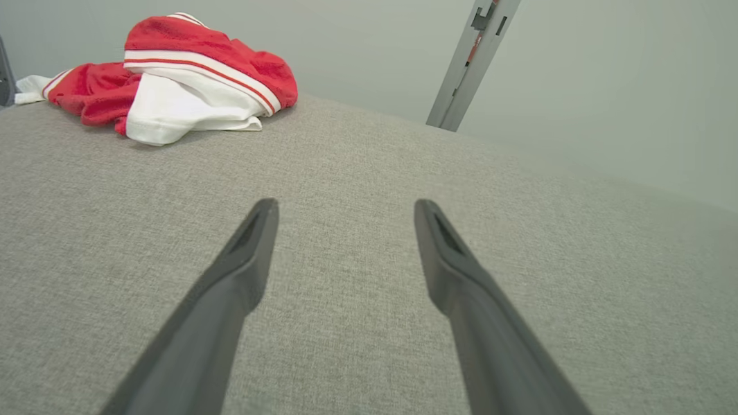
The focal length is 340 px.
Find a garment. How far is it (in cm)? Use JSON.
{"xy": [193, 82], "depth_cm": 30.4}
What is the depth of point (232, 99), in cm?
31.8
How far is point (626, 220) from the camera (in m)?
0.355
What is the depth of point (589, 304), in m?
0.243
